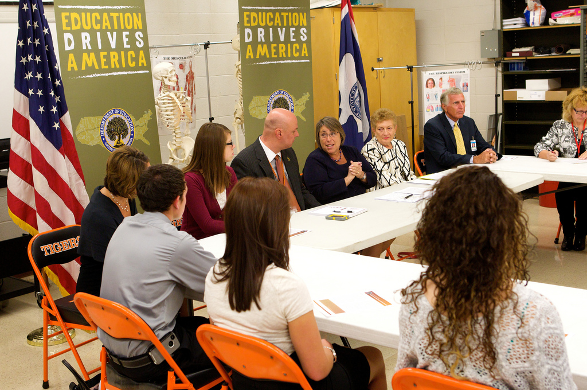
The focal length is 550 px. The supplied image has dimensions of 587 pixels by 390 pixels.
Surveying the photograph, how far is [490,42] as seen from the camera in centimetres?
642

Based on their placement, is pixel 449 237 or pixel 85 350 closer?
pixel 449 237

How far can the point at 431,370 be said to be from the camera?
4.34 ft

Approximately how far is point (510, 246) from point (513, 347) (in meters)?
0.22

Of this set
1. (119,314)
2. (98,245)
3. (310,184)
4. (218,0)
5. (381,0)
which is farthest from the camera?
(381,0)

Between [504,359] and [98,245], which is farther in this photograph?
[98,245]

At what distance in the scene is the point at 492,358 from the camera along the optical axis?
121 cm

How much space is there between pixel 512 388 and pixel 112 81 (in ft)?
11.9

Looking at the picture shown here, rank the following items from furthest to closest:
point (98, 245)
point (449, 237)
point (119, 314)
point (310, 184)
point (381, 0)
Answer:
point (381, 0)
point (310, 184)
point (98, 245)
point (119, 314)
point (449, 237)

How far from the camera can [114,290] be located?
206cm

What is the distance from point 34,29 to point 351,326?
302 centimetres

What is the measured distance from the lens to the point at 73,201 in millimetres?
3764

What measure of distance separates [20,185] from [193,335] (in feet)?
6.87

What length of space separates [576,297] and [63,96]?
3.31 m

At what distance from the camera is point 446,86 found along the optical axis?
20.4ft

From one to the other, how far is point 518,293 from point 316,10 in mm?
5344

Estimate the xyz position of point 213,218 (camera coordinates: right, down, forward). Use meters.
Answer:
(-0.48, 0.14, 3.32)

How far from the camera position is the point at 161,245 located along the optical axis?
6.57 feet

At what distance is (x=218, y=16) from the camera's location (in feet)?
18.9

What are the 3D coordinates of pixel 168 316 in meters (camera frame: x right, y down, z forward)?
(-0.47, 0.46, 2.08)

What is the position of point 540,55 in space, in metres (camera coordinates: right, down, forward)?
(2.73, -1.54, 6.10)

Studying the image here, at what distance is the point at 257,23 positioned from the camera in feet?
16.0
